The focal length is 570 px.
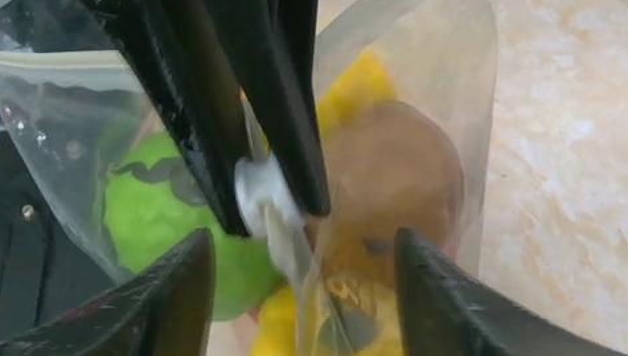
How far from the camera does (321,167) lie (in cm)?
11.0

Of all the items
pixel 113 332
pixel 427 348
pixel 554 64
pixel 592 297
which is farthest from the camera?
pixel 554 64

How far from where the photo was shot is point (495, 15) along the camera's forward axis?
466 mm

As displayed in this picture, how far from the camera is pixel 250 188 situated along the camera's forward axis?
104 mm

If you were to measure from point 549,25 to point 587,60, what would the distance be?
0.04 m

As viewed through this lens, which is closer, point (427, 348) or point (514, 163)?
point (427, 348)

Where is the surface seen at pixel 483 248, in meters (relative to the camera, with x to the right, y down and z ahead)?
(0.108, 0.044, 0.363)

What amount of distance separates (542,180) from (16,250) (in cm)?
35.4

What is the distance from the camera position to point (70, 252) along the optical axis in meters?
0.38

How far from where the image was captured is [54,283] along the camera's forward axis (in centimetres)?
36.6

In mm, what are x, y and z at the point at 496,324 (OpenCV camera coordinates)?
(28, 22, 88)

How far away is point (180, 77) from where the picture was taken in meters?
0.09

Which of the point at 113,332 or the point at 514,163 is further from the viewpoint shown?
the point at 514,163

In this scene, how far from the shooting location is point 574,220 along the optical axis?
36.8 cm

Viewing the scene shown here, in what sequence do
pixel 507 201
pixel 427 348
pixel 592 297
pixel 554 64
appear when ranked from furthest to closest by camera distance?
pixel 554 64 → pixel 507 201 → pixel 592 297 → pixel 427 348

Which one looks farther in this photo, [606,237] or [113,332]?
[606,237]

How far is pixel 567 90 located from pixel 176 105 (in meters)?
0.39

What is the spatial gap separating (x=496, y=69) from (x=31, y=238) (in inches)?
14.01

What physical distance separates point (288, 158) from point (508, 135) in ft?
1.11

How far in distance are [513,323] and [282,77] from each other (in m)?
0.05

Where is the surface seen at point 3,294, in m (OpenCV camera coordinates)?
(-0.196, 0.073, 0.363)

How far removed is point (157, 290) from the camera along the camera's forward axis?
0.335ft

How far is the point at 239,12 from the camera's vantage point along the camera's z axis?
0.278 ft
